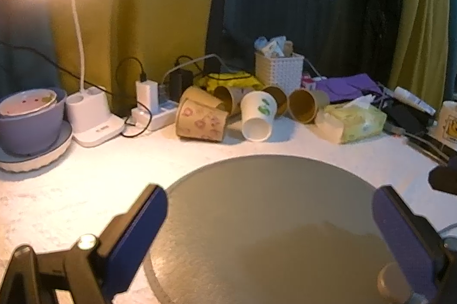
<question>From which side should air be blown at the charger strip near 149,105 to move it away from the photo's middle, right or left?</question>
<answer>right</answer>
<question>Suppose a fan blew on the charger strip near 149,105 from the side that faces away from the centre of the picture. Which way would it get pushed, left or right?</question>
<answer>right</answer>
